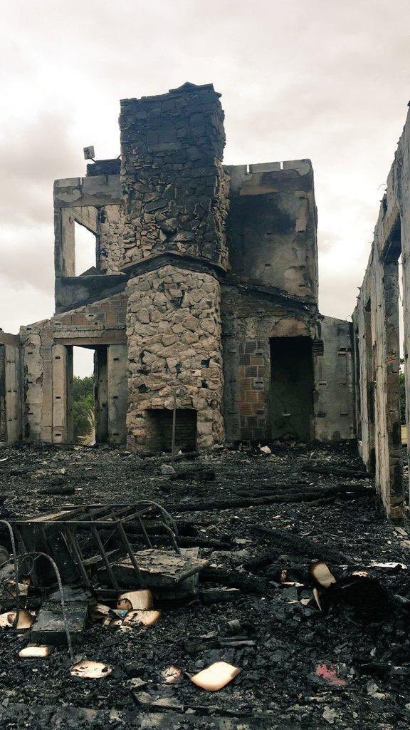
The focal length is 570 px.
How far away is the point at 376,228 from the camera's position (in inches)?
299

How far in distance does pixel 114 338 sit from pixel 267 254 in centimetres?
498

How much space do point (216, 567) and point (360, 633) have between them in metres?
1.58

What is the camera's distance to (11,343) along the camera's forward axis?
16.2 m

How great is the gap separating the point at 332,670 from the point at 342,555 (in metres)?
1.92

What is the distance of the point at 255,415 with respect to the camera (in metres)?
15.0

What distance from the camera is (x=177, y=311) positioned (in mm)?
14430

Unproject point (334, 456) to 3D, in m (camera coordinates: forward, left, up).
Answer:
(13.16, -3.00, -2.11)

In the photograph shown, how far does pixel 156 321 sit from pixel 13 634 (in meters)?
10.9

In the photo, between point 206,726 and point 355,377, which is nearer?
point 206,726

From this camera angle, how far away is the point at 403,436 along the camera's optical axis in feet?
61.3

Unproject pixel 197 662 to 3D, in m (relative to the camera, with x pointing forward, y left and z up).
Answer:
(3.60, 0.05, -1.88)

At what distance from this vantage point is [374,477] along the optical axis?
9.15 m

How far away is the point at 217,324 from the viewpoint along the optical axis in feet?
48.3

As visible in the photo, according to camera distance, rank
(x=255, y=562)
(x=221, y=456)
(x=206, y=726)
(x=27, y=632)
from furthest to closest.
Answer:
(x=221, y=456), (x=255, y=562), (x=27, y=632), (x=206, y=726)

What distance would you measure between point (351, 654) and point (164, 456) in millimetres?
10121

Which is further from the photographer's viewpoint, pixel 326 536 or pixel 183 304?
pixel 183 304

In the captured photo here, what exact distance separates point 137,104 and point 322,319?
7599mm

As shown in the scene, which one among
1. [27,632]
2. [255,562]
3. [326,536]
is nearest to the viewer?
[27,632]

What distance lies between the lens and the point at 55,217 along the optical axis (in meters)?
18.5

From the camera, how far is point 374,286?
7.86 m

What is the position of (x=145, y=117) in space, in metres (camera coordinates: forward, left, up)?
(15.22, 1.59, 6.58)
